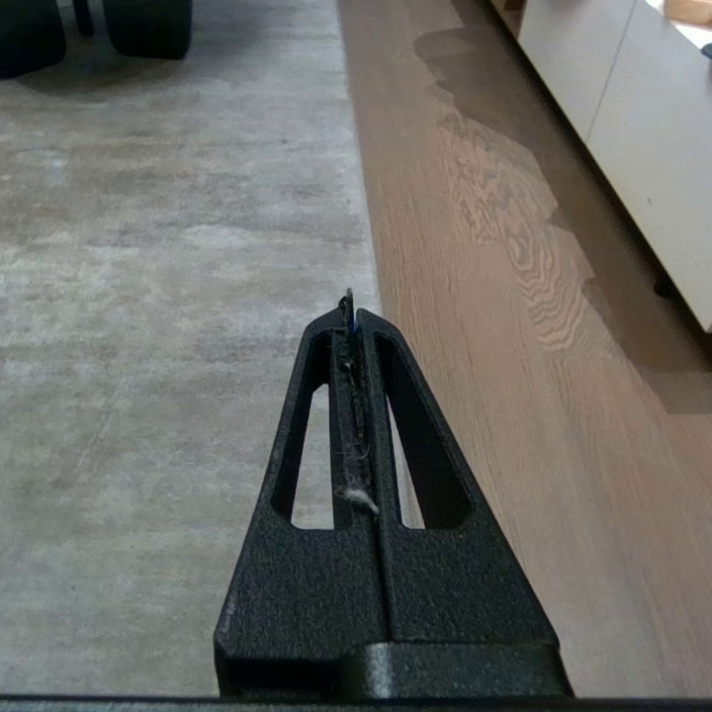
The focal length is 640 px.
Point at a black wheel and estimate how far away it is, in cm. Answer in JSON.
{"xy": [138, 36], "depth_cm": 184.3}
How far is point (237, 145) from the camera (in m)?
1.53
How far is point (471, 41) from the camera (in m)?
1.98
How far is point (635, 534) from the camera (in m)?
0.86
